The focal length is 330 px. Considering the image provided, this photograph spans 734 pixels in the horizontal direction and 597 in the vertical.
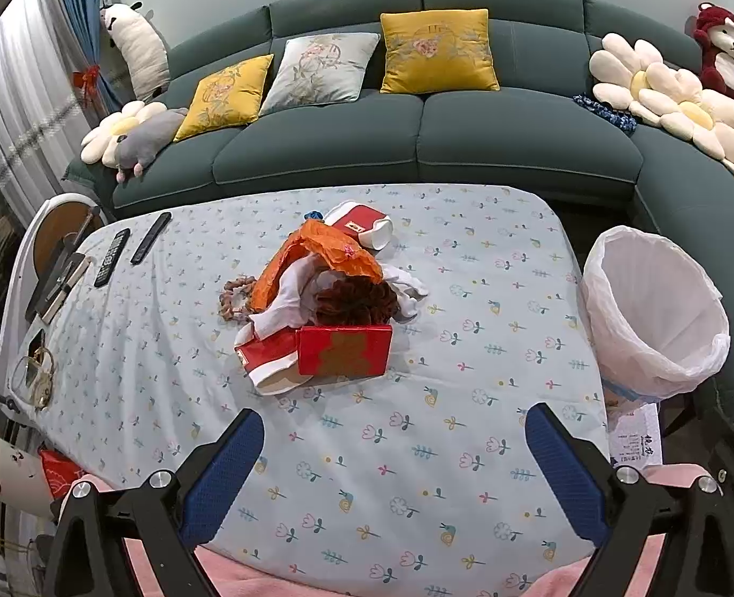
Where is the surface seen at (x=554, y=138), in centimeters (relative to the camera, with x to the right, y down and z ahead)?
(51.9, -46.3, 74.5)

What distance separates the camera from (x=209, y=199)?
1.11 meters

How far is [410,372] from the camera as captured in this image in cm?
34.1

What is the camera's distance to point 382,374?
13.50 inches

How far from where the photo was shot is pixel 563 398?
285mm

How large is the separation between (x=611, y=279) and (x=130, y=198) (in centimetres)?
168.7

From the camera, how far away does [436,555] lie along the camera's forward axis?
0.715 ft

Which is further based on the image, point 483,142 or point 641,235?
point 483,142

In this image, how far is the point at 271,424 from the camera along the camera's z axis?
32.6 cm

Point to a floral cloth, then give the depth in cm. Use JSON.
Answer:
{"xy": [418, 447], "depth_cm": 28.8}

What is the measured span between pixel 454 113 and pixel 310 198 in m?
0.60

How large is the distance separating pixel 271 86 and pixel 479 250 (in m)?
1.31

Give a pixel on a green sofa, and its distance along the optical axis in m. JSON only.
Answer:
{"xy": [422, 142], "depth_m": 0.850}

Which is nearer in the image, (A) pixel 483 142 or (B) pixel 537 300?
(B) pixel 537 300

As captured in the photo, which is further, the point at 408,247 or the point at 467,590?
the point at 408,247

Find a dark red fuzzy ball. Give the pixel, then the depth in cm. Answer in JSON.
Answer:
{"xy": [355, 300], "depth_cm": 36.2}

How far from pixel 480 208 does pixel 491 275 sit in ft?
0.48

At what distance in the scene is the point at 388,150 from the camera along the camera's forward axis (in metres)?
0.88

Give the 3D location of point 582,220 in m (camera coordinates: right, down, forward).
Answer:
(0.827, -0.313, 1.051)

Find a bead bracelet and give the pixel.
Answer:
(235,296)

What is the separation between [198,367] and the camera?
1.279 ft

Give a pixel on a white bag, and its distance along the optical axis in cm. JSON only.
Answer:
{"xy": [652, 312], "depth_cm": 42.0}
